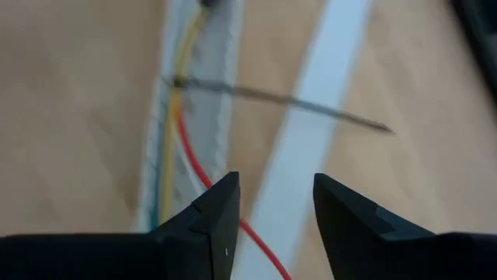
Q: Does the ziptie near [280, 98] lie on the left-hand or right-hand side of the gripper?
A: From what I can see, right.
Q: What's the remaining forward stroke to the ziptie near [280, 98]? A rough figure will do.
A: Close to 161 mm.
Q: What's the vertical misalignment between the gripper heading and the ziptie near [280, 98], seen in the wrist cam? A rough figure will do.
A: A correction of 6 mm up.
